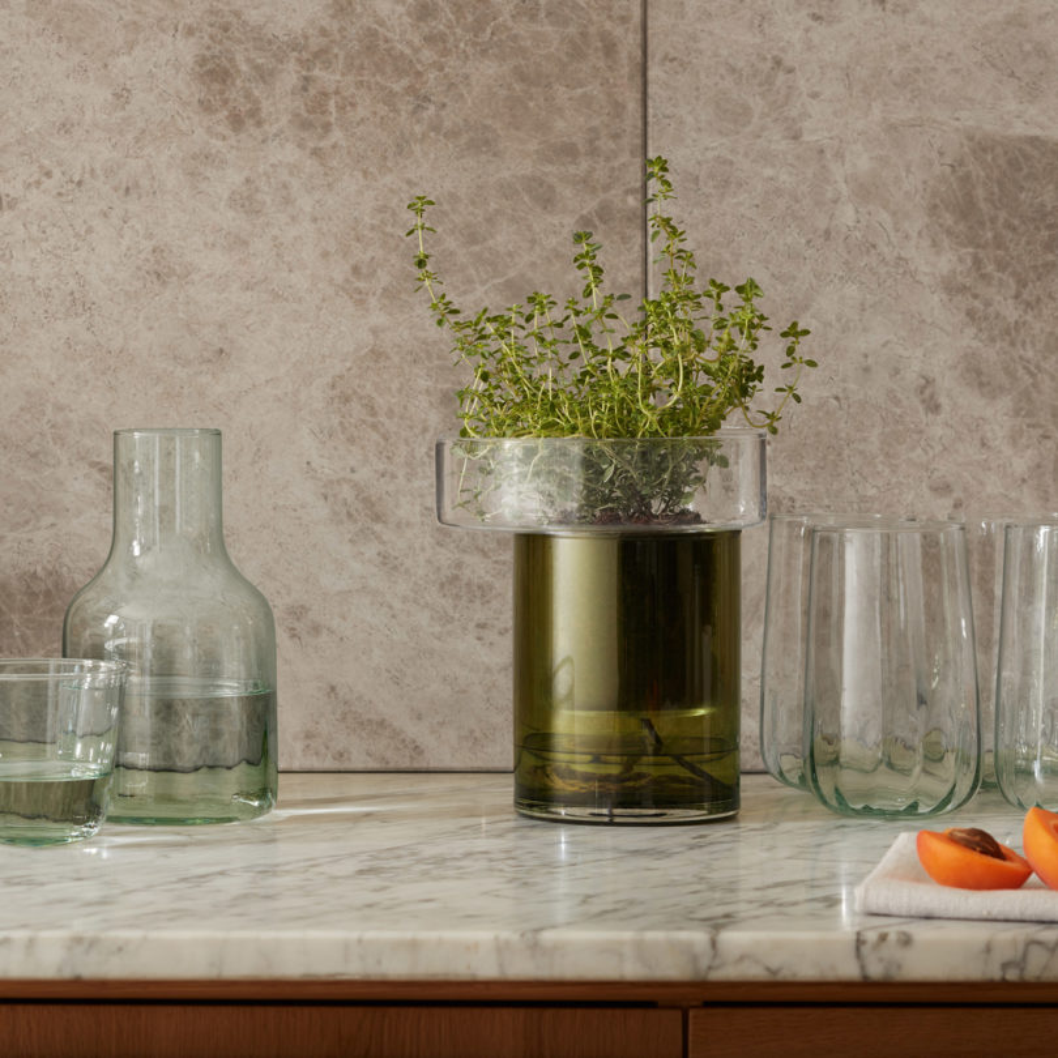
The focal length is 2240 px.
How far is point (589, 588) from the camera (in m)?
0.974
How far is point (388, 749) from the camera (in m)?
1.144
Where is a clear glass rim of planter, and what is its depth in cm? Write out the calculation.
Location: (602, 482)
Endpoints: (438, 485), (764, 482)
Span in pixels = sqrt((764 - 438)^2 + (485 - 482)^2) = 326 px
Physical span: about 14.1 cm
Distance = focal length * physical span / span in pixels = 2240 * 14.1 / 326 = 96.9 cm
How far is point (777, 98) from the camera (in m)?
1.128
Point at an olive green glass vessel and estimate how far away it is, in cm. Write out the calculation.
Location: (618, 614)
Endpoints: (598, 442), (645, 822)
Span in pixels = sqrt((645 - 598)^2 + (822 - 442)^2) = 383 px
Physical span: about 16.7 cm
Distance = focal length * physical span / span in pixels = 2240 * 16.7 / 383 = 97.7 cm
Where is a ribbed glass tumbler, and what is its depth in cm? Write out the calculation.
Location: (891, 670)
Endpoints: (888, 524), (894, 817)
Span in pixels = sqrt((894 - 888)^2 + (817 - 524)^2) = 293 px
Physical span: about 12.7 cm
Distance = focal length * physical span / span in pixels = 2240 * 12.7 / 293 = 97.1 cm
